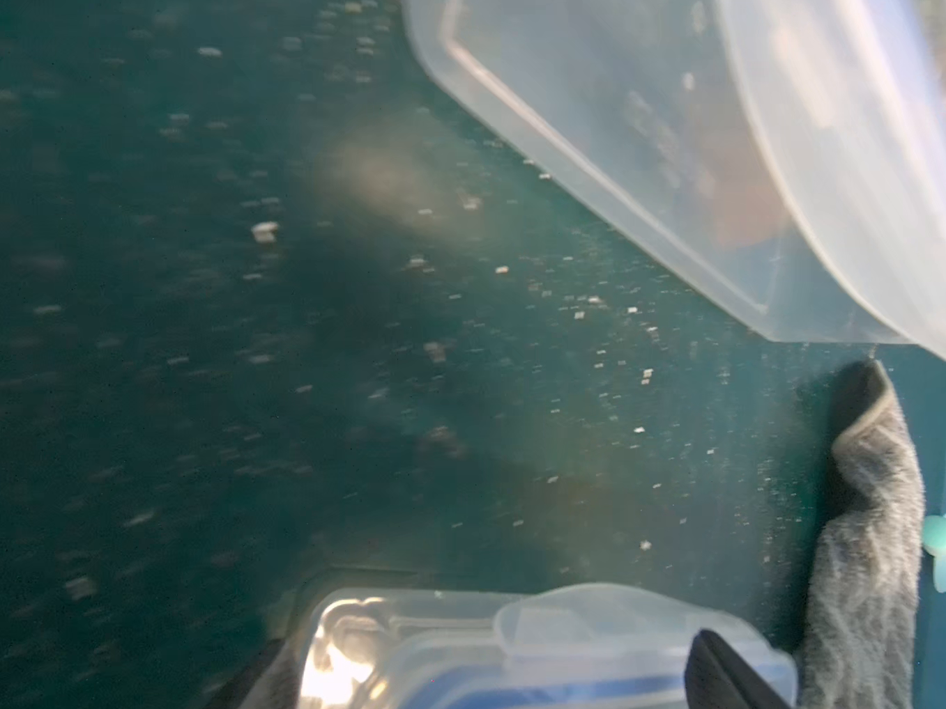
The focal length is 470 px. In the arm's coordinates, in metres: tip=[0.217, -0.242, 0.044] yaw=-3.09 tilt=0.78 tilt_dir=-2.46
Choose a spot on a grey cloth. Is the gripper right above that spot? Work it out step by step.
Grey cloth: pixel (857, 655)
Where the gripper would land: (414, 585)
Offset right in the picture ≈ 0.257 m
Offset up in the picture ≈ -0.098 m
Picture right, in the arm's axes = (cos(yaw), sin(yaw)) = (cos(-3.09), sin(-3.09)) = (-0.999, -0.052)
Picture up, in the arm's axes = (-sin(yaw), cos(yaw)) = (0.052, -0.999)
Move = offset right × picture right + offset up × picture up = 0.257 × (-0.999, -0.052) + (-0.098) × (0.052, -0.999) = (-0.262, 0.085) m
New position = tip + move = (0.217, -0.242) + (-0.262, 0.085) = (-0.045, -0.157) m
Distance to move = √((-0.262)² + 0.085²) = 0.275 m
Lined up (within 0.02 m)? 0.275 ≥ 0.02, so no
